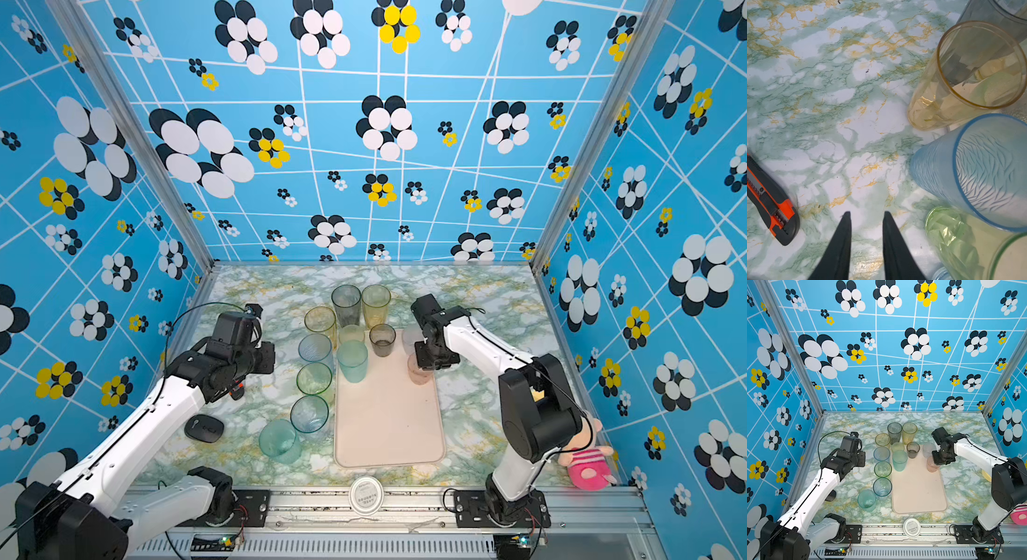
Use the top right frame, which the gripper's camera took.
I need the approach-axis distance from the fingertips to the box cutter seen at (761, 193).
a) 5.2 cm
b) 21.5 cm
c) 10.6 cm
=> c)
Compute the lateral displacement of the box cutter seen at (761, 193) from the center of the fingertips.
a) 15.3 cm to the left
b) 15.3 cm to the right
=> a)
